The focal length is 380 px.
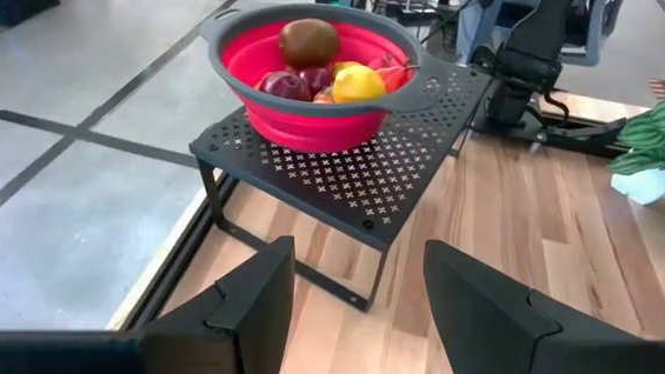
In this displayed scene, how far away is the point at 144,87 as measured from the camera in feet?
7.289

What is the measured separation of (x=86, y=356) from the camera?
0.034 meters

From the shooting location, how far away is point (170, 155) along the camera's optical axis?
5.937ft

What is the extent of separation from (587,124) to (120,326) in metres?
0.737

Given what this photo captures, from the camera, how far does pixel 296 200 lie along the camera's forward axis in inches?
13.17

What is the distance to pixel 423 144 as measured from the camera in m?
0.397

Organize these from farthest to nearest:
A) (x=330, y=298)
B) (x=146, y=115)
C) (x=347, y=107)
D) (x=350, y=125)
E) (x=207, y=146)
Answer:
1. (x=146, y=115)
2. (x=330, y=298)
3. (x=207, y=146)
4. (x=350, y=125)
5. (x=347, y=107)

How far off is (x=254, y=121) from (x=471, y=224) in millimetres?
317

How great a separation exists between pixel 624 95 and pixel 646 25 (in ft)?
4.311

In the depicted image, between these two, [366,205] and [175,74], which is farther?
[175,74]

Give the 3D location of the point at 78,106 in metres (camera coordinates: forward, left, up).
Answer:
(2.061, 1.390, 0.440)

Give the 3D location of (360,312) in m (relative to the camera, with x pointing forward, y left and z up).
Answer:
(0.410, -0.030, -0.136)

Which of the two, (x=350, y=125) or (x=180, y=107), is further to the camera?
(x=180, y=107)

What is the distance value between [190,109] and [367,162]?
1.932m

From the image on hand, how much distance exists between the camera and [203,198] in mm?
484

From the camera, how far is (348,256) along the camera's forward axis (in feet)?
1.509

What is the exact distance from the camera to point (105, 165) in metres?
1.747
